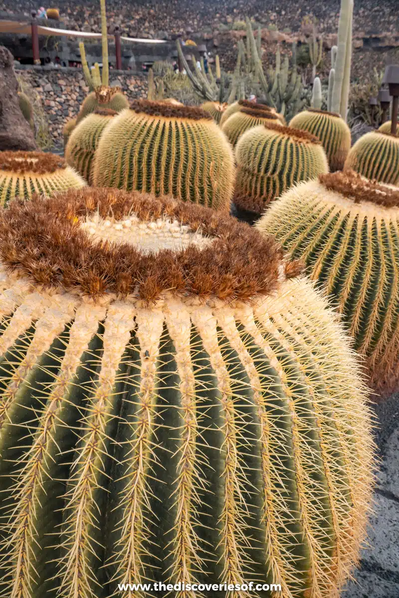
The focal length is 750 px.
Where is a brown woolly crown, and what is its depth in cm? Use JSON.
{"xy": [169, 110], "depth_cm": 384.2}
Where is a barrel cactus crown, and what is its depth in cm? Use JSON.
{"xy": [166, 155], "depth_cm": 378.2}
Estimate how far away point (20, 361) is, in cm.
260.9
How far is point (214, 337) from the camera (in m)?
2.632
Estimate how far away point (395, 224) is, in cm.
334.3
